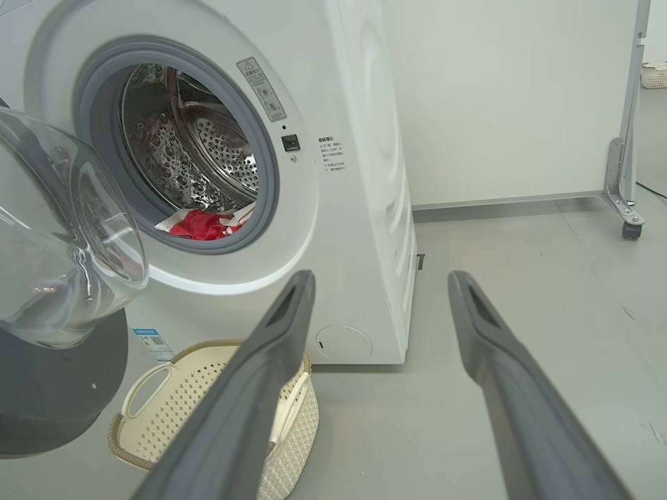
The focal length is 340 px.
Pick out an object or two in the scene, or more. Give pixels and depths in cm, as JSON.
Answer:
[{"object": "steel drum", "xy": [220, 146], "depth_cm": 83.9}]

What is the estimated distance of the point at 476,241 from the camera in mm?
1001

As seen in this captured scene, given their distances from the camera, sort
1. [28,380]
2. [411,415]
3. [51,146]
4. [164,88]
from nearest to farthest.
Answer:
[28,380]
[51,146]
[411,415]
[164,88]

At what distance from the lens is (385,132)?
651 millimetres

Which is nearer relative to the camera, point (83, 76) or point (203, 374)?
point (83, 76)

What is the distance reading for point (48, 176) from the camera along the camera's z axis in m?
0.394

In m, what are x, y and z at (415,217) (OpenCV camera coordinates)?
(0.291, -0.117, 1.213)

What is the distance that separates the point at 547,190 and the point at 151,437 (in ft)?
3.679

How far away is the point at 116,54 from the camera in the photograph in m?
0.480

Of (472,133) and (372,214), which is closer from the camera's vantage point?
(372,214)

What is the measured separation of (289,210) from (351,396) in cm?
36.9

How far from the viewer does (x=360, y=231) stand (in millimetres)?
506

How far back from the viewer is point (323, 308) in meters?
0.603

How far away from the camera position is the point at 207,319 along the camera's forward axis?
683 millimetres

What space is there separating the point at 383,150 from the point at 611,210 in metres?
0.851

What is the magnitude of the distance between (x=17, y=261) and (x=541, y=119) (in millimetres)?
1058

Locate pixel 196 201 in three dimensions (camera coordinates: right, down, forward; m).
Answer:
(-0.270, -0.095, 0.720)

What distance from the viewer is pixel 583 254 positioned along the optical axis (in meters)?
0.833
